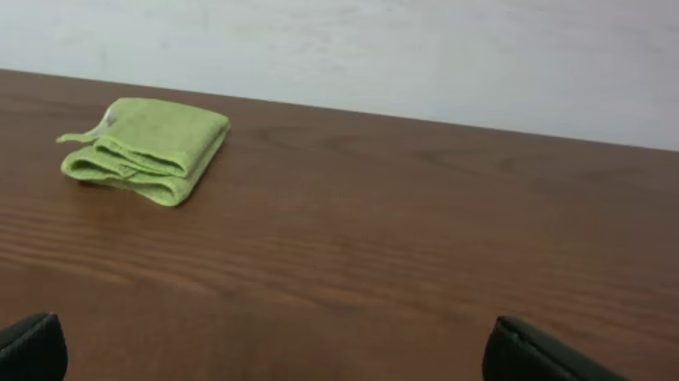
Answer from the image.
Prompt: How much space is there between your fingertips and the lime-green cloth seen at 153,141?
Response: 13.7 inches

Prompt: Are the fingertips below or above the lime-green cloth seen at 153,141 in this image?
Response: below

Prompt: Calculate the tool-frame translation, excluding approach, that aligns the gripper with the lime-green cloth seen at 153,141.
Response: left: 4.3 inches, then down: 3.3 inches

